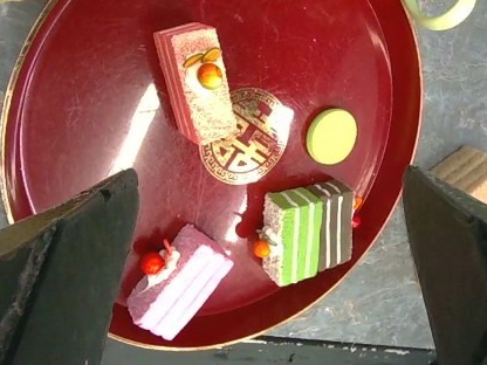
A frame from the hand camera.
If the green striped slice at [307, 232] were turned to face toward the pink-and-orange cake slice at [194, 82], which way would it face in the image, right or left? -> left
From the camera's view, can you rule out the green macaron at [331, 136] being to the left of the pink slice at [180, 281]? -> yes
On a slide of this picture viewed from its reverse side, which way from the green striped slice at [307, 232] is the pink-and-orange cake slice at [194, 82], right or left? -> right
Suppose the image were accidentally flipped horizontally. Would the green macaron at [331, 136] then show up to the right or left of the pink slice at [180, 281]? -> left
